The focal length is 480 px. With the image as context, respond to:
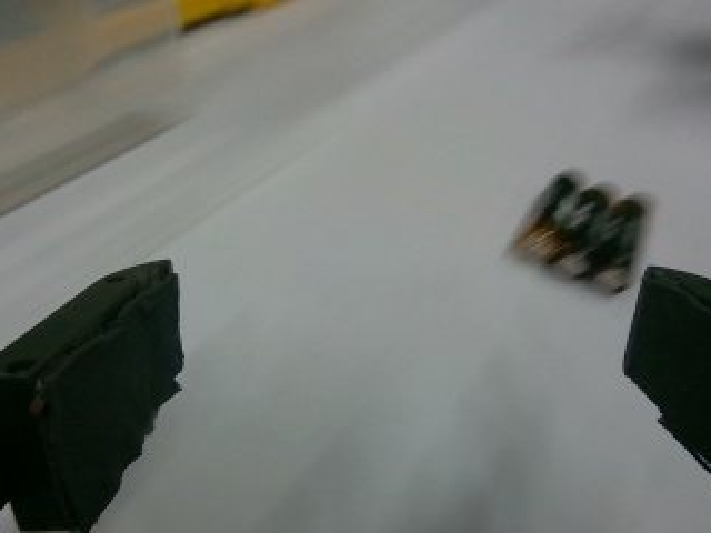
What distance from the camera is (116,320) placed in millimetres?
73

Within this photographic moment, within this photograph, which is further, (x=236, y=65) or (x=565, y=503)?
(x=236, y=65)

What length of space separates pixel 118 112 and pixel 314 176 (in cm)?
11.4

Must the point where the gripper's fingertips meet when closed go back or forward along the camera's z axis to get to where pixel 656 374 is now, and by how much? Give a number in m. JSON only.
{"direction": "back", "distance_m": 0.030}

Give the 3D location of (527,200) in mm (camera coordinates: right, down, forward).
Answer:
(77, -29, 216)

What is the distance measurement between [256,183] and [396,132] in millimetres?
80

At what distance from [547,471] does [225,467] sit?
0.088m

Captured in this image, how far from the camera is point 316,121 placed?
0.826 feet

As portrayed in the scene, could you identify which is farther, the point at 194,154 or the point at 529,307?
the point at 194,154

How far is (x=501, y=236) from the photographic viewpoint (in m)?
0.199

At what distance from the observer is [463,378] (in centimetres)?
15.2

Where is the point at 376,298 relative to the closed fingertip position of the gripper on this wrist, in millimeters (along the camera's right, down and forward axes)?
(-3, 4, 59)

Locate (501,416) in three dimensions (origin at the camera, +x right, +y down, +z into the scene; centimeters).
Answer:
(4.3, 4.5, 14.4)

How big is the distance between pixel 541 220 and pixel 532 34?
0.230 metres

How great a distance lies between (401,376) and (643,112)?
23.6cm

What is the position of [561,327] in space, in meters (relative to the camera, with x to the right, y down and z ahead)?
(0.072, 0.021, 0.168)

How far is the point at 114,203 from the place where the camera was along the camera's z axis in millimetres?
199

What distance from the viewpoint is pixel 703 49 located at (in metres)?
0.350

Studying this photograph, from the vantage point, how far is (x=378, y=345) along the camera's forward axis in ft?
0.520

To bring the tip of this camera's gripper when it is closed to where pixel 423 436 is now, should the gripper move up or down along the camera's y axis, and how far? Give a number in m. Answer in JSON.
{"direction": "down", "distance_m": 0.041}

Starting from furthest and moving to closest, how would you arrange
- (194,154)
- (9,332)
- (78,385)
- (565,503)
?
(194,154) → (9,332) → (565,503) → (78,385)

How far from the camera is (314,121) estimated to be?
0.252 m

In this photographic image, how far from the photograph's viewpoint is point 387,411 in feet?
0.468

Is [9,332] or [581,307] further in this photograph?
[581,307]

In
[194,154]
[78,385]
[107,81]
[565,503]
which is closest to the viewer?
[78,385]

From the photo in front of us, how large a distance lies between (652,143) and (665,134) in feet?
0.054

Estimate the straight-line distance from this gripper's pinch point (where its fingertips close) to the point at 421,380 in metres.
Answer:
0.047
